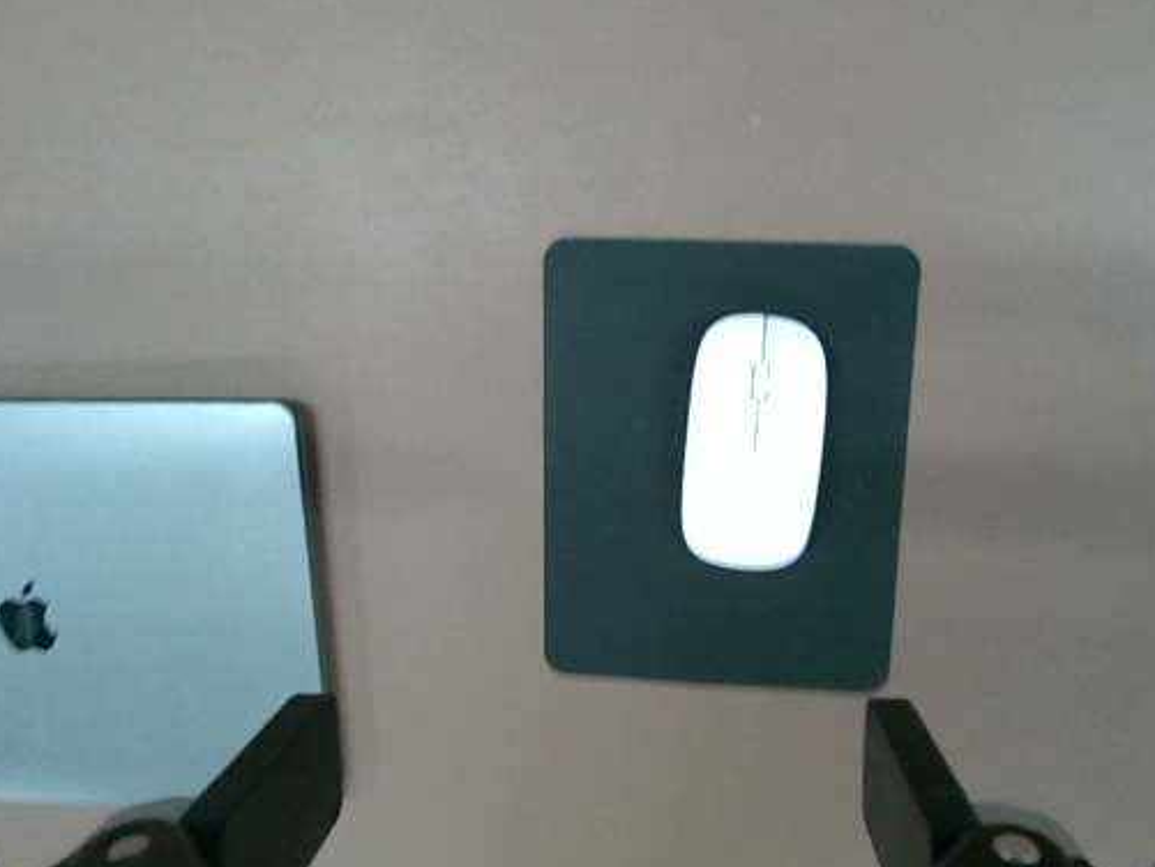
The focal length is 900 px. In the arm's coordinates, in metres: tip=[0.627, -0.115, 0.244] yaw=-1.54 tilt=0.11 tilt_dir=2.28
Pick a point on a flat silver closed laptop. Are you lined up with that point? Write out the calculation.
Flat silver closed laptop: at (109, 593)
Spot straight below the gripper: (677, 470)
Gap right in the picture ≈ -0.283 m
Gap up in the picture ≈ -0.067 m
Picture right, in the arm's axes = (cos(yaw), sin(yaw)) = (cos(-1.54), sin(-1.54)) = (0.031, -1.000)
Picture up, in the arm's axes = (-sin(yaw), cos(yaw)) = (1.000, 0.031)
Move = gap right · picture right + gap up · picture up = -0.283 · (0.031, -1.000) + (-0.067) · (1.000, 0.031) = (-0.076, 0.281) m
Goal = tip + move = (0.627, -0.115) + (-0.076, 0.281) = (0.551, 0.166) m
Length of the move = √((-0.076)² + 0.281²) = 0.291 m
Lined up (within 0.02 m)? 0.291 ≥ 0.02, so no
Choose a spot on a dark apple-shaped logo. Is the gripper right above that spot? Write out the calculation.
Dark apple-shaped logo: at (28, 616)
Spot straight below the gripper: (677, 470)
Gap right in the picture ≈ -0.329 m
Gap up in the picture ≈ -0.081 m
Picture right, in the arm's axes = (cos(yaw), sin(yaw)) = (cos(-1.54), sin(-1.54)) = (0.031, -1.000)
Picture up, in the arm's axes = (-sin(yaw), cos(yaw)) = (1.000, 0.031)
Move = gap right · picture right + gap up · picture up = -0.329 · (0.031, -1.000) + (-0.081) · (1.000, 0.031) = (-0.091, 0.326) m
Goal = tip + move = (0.627, -0.115) + (-0.091, 0.326) = (0.536, 0.211) m
Length of the move = √((-0.091)² + 0.326²) = 0.338 m
Lined up (within 0.02 m)? 0.338 ≥ 0.02, so no
